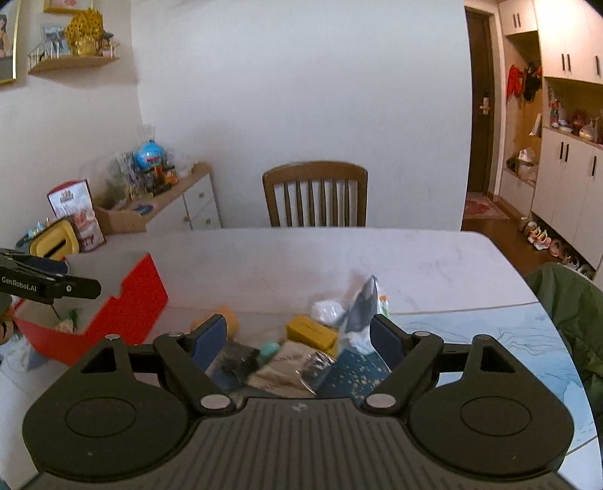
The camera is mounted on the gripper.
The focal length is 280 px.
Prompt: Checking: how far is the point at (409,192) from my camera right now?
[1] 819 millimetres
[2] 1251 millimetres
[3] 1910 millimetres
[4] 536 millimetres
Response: 2

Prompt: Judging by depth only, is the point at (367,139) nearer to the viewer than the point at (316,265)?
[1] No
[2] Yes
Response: 1

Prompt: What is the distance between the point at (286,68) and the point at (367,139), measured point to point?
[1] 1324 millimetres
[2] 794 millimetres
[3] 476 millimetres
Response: 3

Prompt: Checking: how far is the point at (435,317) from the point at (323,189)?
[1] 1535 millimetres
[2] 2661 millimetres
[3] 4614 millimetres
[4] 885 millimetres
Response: 4

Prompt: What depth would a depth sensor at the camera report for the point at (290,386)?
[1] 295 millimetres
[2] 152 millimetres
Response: 1

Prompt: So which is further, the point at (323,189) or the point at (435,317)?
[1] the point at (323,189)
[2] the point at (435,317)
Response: 1

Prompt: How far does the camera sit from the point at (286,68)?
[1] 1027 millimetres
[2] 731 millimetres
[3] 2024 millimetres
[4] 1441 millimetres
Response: 1

